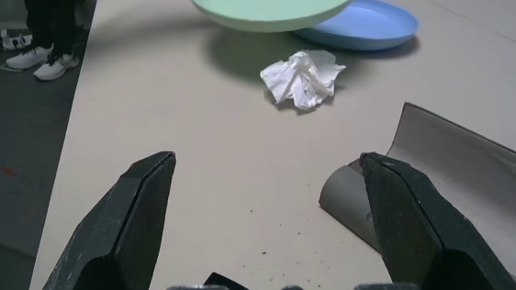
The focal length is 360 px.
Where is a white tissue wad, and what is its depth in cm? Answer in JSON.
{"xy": [304, 79], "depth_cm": 34.6}
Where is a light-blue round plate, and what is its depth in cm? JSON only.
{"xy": [372, 24], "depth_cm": 52.0}
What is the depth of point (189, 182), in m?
0.24
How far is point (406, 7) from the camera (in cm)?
61.4
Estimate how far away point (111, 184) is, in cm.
23.7
